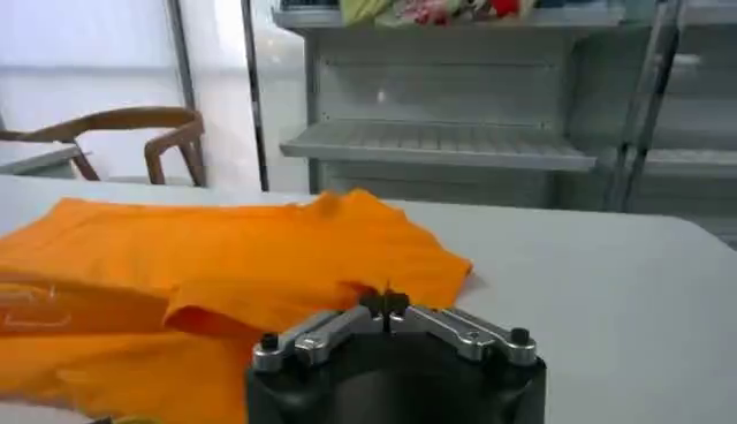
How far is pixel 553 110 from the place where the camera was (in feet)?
4.323

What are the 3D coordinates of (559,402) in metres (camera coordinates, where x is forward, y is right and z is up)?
(0.246, 0.121, -0.119)

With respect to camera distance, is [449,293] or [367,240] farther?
[367,240]

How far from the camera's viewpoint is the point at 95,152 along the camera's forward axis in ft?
6.480

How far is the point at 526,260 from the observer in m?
0.414

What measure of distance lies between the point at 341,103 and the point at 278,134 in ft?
1.240

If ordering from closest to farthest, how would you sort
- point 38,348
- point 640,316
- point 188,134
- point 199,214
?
point 38,348 → point 640,316 → point 199,214 → point 188,134

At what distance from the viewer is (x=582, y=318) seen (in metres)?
0.323

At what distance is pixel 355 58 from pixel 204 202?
98.8 centimetres

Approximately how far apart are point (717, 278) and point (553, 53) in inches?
42.69

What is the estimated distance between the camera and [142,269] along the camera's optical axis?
394 millimetres

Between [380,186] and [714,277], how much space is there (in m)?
1.184

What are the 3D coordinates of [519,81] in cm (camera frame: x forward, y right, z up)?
(129.9, 50.3, 47.2)

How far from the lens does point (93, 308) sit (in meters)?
0.326

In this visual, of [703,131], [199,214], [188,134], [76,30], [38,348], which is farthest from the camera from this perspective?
[76,30]

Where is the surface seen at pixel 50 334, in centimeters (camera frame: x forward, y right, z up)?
(30.4, -26.0, -9.3)

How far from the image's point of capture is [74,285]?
345mm

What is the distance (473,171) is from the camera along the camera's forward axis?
1415 millimetres

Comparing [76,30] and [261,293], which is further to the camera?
[76,30]

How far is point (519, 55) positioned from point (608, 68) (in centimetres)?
32.7

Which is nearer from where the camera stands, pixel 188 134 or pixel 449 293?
pixel 449 293

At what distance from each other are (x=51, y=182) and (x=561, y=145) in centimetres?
124.2

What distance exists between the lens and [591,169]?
3.484ft
